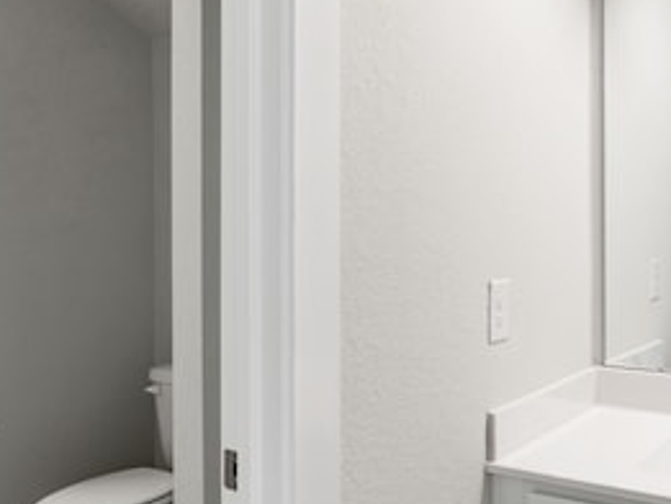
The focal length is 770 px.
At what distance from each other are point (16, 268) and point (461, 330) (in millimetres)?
1970

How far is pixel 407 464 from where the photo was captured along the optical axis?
125 centimetres

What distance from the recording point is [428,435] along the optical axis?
1.29 metres

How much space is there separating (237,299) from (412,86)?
1.49 feet

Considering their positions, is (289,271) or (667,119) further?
(667,119)

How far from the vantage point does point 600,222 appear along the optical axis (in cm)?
182

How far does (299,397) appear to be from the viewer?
1060 mm

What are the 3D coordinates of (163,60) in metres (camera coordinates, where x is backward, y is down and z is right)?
(-3.36, -0.81, -0.70)

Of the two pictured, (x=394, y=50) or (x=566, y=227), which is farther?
(x=566, y=227)

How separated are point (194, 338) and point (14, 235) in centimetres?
105

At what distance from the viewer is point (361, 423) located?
3.84 ft

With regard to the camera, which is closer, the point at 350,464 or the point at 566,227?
the point at 350,464

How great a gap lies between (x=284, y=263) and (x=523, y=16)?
826 millimetres

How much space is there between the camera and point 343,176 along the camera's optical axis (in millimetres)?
1131

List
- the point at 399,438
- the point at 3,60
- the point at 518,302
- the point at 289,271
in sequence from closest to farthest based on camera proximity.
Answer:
the point at 289,271, the point at 399,438, the point at 518,302, the point at 3,60

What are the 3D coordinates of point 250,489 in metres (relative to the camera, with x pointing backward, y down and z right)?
(-1.08, 0.32, -0.11)

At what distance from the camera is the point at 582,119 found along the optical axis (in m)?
1.77

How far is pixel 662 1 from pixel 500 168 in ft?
2.27

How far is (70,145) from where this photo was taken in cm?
304

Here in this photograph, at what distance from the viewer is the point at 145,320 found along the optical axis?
336 centimetres

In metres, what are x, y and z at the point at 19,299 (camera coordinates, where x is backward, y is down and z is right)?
(-2.86, 0.16, -1.06)

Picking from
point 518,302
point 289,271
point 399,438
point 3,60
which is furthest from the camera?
point 3,60

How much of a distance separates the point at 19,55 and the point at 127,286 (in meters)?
0.97
